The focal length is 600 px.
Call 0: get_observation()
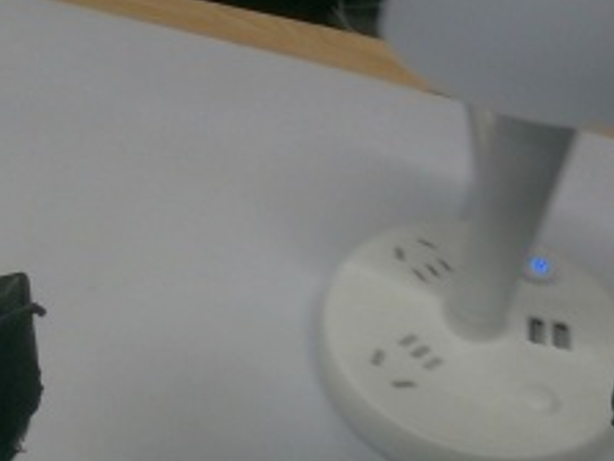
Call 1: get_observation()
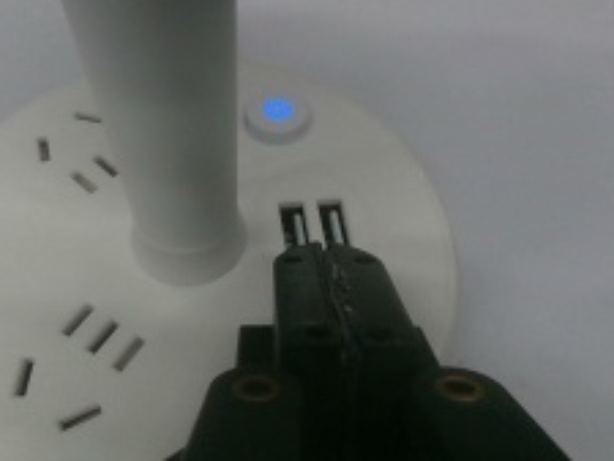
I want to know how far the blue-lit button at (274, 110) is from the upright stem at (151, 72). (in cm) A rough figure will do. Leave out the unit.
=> 8
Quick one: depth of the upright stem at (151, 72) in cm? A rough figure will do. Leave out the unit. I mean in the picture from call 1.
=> 7
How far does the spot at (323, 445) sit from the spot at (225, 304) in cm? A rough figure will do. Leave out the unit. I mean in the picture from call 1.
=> 5
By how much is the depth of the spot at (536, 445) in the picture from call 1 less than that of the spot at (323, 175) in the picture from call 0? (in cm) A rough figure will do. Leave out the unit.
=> 28
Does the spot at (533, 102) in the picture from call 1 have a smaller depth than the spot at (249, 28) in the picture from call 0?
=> Yep.
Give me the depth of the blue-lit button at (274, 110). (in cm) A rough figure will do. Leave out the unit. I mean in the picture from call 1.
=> 15
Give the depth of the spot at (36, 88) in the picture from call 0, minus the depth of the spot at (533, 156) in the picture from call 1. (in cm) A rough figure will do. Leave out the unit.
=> 22
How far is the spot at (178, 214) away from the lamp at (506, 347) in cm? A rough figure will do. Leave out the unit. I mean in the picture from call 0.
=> 18
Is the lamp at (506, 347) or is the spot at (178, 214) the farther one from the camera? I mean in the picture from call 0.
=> spot at (178, 214)
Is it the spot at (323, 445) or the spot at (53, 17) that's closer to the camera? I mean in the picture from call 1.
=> spot at (323, 445)
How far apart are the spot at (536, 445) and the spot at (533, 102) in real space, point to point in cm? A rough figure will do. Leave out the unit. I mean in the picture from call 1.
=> 16
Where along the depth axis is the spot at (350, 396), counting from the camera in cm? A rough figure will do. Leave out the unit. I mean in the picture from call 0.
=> 21
